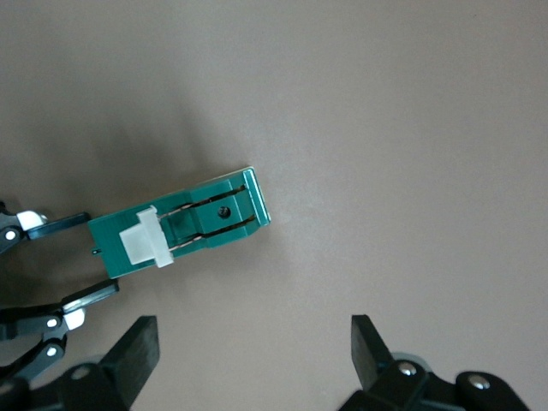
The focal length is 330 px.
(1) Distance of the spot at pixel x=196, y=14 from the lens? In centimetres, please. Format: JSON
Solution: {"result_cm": 24.2}
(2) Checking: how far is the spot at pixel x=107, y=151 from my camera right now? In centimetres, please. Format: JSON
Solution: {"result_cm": 24.3}
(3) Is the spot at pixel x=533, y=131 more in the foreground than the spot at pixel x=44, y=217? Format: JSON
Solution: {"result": false}
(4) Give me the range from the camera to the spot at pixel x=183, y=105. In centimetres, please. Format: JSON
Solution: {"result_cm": 24.8}
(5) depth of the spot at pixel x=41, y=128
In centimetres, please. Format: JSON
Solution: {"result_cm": 23.4}
